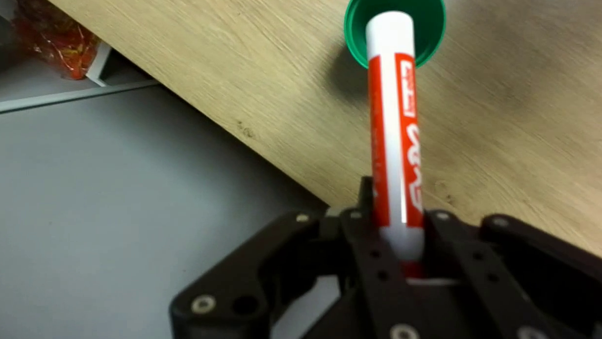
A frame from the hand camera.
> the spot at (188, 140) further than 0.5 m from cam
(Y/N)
Y.
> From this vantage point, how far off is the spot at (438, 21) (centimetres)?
25.6 cm.
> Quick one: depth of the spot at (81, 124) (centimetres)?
84.7 cm.
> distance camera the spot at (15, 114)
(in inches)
30.6 in.
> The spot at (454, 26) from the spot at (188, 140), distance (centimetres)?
82.2 cm.
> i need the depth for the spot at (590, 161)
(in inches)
14.1 in.
